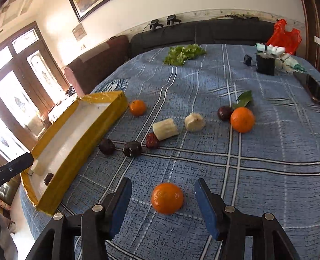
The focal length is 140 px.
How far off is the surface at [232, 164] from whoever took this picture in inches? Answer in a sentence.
Seen from the camera, the surface at [232, 164] lies at a depth of 6 in.
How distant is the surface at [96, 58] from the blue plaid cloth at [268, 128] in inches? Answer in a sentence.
The distance of the blue plaid cloth at [268, 128] from the surface at [96, 58] is about 63 in.
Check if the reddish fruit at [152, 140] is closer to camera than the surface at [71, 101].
yes
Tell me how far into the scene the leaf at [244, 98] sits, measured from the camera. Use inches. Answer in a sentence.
From where the picture was taken, the leaf at [244, 98] is about 8 in away.
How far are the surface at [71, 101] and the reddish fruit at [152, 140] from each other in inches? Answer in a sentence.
The reddish fruit at [152, 140] lies at a distance from the surface at [71, 101] of about 87 in.
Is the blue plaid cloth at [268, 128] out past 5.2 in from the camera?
yes
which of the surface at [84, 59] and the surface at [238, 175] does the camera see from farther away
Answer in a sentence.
Depth comparison of the surface at [84, 59] and the surface at [238, 175]: the farther is the surface at [84, 59].
